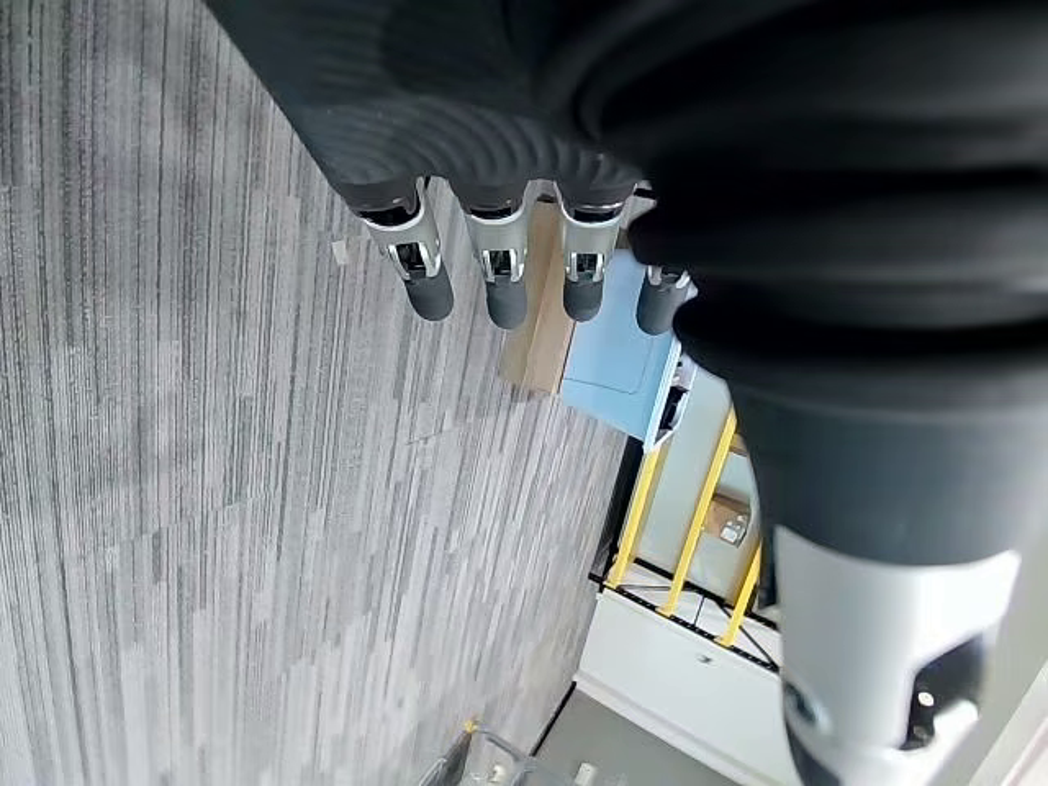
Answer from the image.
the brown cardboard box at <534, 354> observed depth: 1187mm
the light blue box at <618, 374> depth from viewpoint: 1129mm
